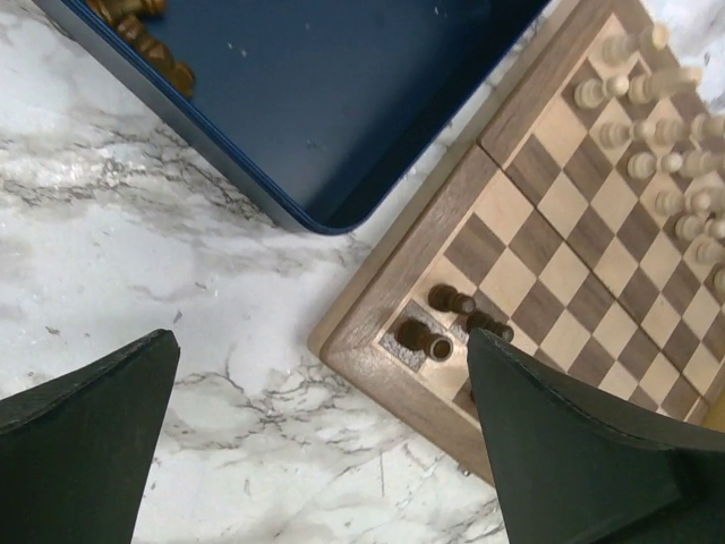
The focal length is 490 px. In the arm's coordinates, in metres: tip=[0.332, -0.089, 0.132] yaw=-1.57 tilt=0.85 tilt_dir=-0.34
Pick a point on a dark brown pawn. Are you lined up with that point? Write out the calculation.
Dark brown pawn: pixel (418, 339)
Going straight down, the gripper lands at: (248, 296)
Gap right in the image ≈ 0.081 m
Gap up in the image ≈ -0.021 m
Image right, in the arm's axes = (cos(yaw), sin(yaw)) = (cos(-1.57), sin(-1.57)) = (0.001, -1.000)
Image up, in the arm's axes = (-sin(yaw), cos(yaw)) = (1.000, 0.001)
Move = gap right × image right + gap up × image up = 0.081 × (0.001, -1.000) + (-0.021) × (1.000, 0.001) = (-0.021, -0.081) m
Target = tip + move = (0.332, -0.089) + (-0.021, -0.081) = (0.311, -0.170) m
Distance to move = √((-0.021)² + (-0.081)²) = 0.084 m
Lined up (within 0.02 m)? 0.084 ≥ 0.02, so no
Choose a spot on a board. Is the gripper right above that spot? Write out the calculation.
Board: pixel (538, 231)
Going straight down, the gripper lands at: (248, 296)
Gap right in the image ≈ 0.166 m
Gap up in the image ≈ 0.035 m
Image right, in the arm's axes = (cos(yaw), sin(yaw)) = (cos(-1.57), sin(-1.57)) = (0.001, -1.000)
Image up, in the arm's axes = (-sin(yaw), cos(yaw)) = (1.000, 0.001)
Move = gap right × image right + gap up × image up = 0.166 × (0.001, -1.000) + 0.035 × (1.000, 0.001) = (0.035, -0.166) m
Target = tip + move = (0.332, -0.089) + (0.035, -0.166) = (0.367, -0.255) m
Distance to move = √(0.035² + (-0.166)²) = 0.170 m
Lined up (within 0.02 m)? 0.170 ≥ 0.02, so no
